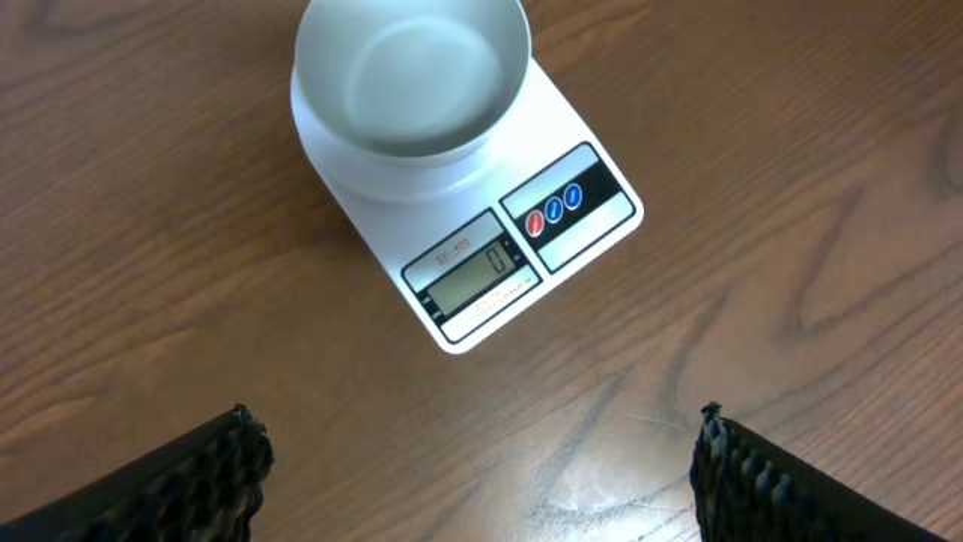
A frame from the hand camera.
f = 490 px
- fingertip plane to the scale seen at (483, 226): 20.6 centimetres
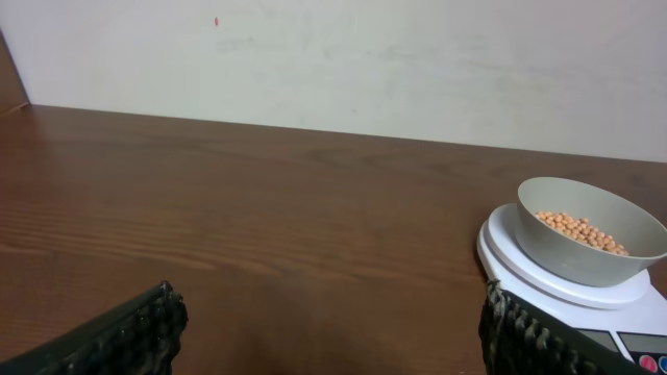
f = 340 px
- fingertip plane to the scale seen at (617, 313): 13.7 centimetres
